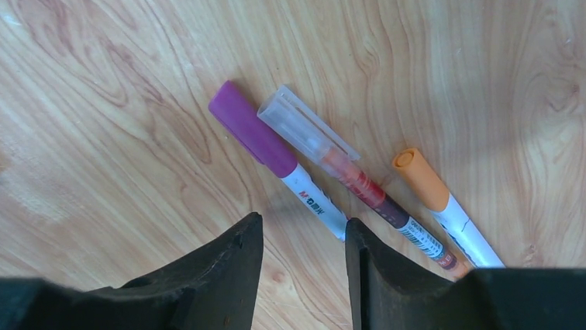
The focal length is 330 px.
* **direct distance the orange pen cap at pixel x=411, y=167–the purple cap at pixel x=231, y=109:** 7.4 cm.
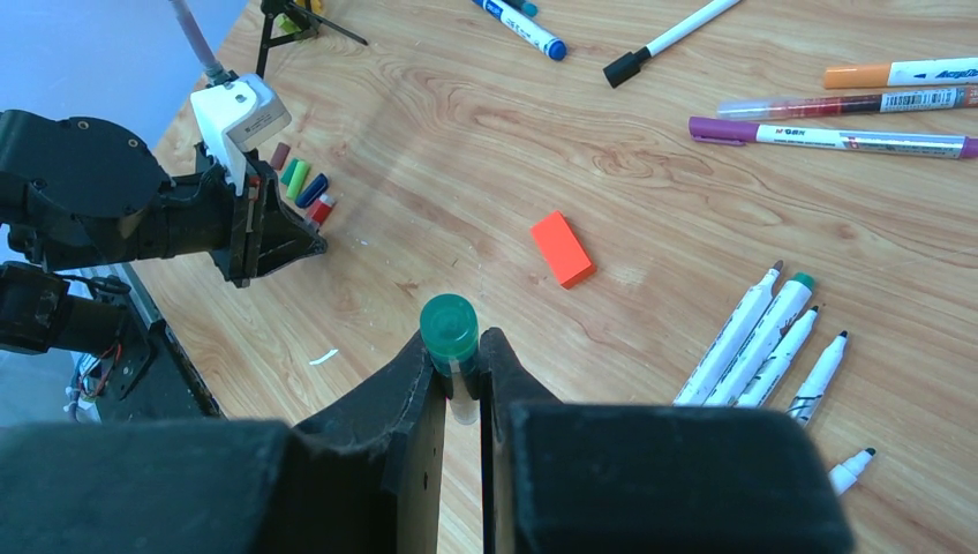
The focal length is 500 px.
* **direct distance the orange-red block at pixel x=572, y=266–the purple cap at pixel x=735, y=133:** 12.8 cm.
